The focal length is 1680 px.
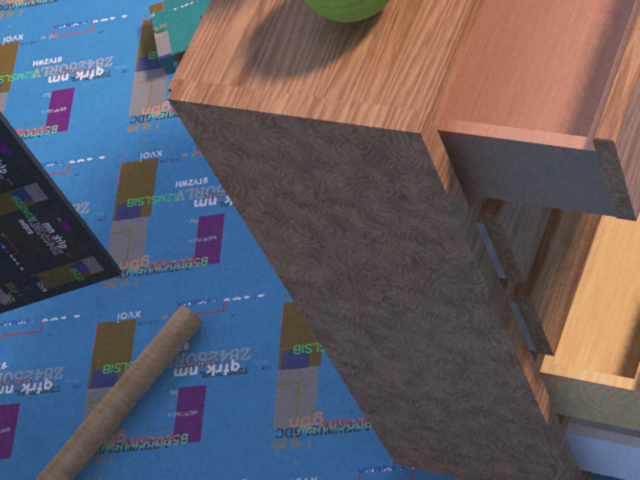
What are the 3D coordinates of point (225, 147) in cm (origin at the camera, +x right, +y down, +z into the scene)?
(-5.5, -5.4, 98.2)

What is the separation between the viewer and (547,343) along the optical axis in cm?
110.3

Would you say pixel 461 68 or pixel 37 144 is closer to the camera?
pixel 461 68

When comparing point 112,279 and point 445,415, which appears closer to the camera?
point 445,415

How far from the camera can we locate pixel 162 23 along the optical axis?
1.656 m

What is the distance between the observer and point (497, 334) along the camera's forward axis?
1.067 m

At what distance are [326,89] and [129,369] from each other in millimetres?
578

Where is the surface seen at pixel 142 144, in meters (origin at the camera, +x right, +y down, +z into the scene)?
(-0.170, -0.091, 1.612)

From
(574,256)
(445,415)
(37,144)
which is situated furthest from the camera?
(37,144)

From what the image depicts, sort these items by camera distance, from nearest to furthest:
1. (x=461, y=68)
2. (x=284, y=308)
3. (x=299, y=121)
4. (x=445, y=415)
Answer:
(x=299, y=121) → (x=461, y=68) → (x=445, y=415) → (x=284, y=308)

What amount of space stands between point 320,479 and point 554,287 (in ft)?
1.130

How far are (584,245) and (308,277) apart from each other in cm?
19.2

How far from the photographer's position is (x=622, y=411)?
3.799 feet

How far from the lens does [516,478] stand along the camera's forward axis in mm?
1275

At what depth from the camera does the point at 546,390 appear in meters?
1.151

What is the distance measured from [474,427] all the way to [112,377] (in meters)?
0.391

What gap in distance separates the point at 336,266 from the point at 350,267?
11 millimetres

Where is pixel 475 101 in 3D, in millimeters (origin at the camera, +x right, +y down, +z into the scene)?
(93, -83, 1007)

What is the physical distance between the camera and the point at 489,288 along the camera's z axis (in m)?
1.019

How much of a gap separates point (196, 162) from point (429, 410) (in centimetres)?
45.3

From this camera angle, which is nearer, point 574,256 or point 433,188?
point 433,188

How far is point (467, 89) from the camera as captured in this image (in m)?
1.014

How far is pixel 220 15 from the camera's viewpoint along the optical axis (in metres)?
0.981
